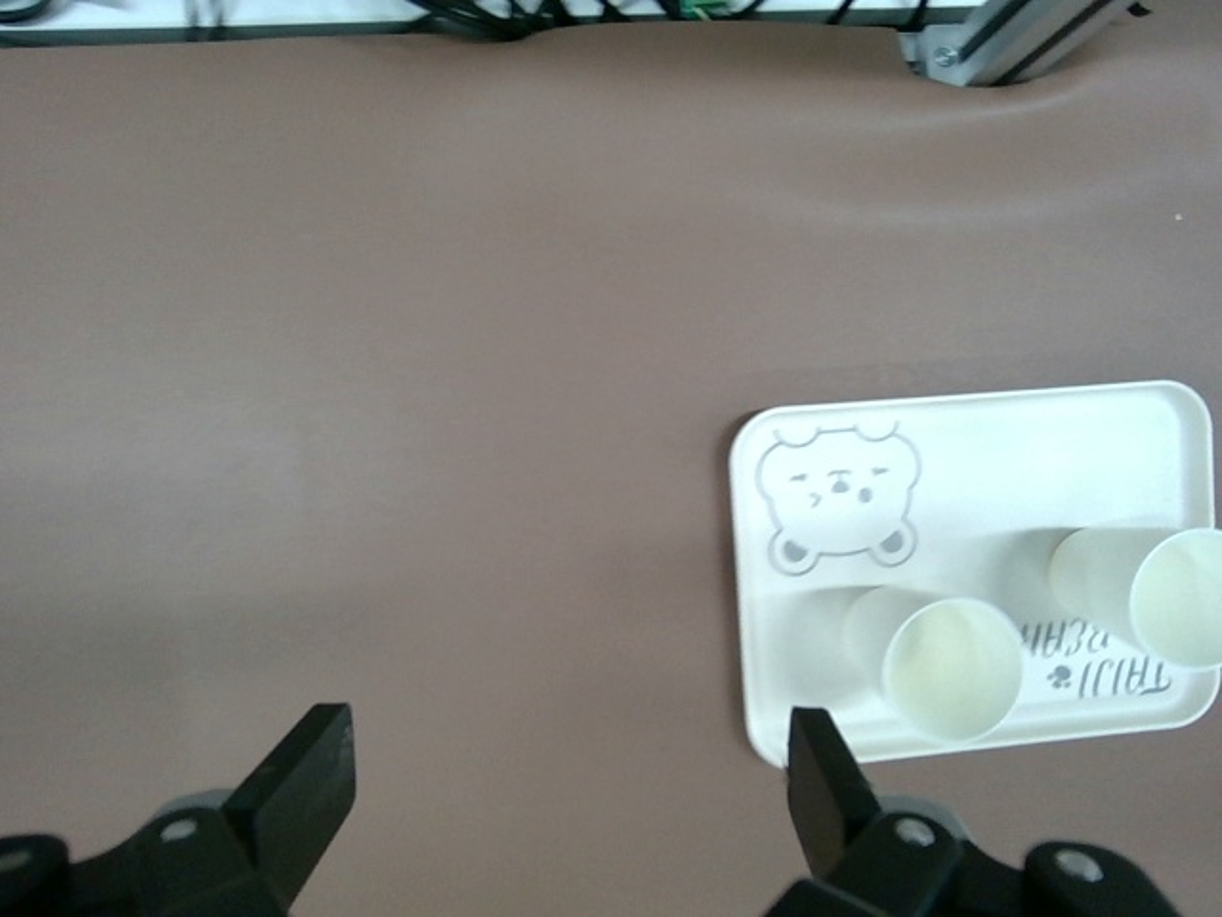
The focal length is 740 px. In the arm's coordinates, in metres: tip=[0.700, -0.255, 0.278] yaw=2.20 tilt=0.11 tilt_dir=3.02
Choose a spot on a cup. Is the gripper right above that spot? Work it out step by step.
Cup: at (1148, 583)
Spot straight below the gripper: (564, 568)
Gap right in the picture ≈ 0.326 m
Gap up in the picture ≈ -0.008 m
Picture right, in the arm's axes = (cos(yaw), sin(yaw)) = (cos(2.20), sin(2.20)) = (-0.589, 0.808)
Picture up, in the arm's axes = (-sin(yaw), cos(yaw)) = (-0.808, -0.589)
Move = gap right × picture right + gap up × picture up = 0.326 × (-0.589, 0.808) + (-0.008) × (-0.808, -0.589) = (-0.186, 0.268) m
Target = tip + move = (0.700, -0.255) + (-0.186, 0.268) = (0.514, 0.013) m
Distance to move = √((-0.186)² + 0.268²) = 0.326 m
Lined up (within 0.02 m)? 0.326 ≥ 0.02, so no
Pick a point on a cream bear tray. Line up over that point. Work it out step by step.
Cream bear tray: at (940, 495)
Spot straight below the gripper: (564, 568)
Gap right in the picture ≈ 0.234 m
Gap up in the picture ≈ 0.040 m
Picture right, in the arm's axes = (cos(yaw), sin(yaw)) = (cos(2.20), sin(2.20)) = (-0.589, 0.808)
Picture up, in the arm's axes = (-sin(yaw), cos(yaw)) = (-0.808, -0.589)
Move = gap right × picture right + gap up × picture up = 0.234 × (-0.589, 0.808) + 0.040 × (-0.808, -0.589) = (-0.170, 0.166) m
Target = tip + move = (0.700, -0.255) + (-0.170, 0.166) = (0.530, -0.089) m
Distance to move = √((-0.170)² + 0.166²) = 0.238 m
Lined up to begin with (within 0.02 m)? 0.238 ≥ 0.02, so no
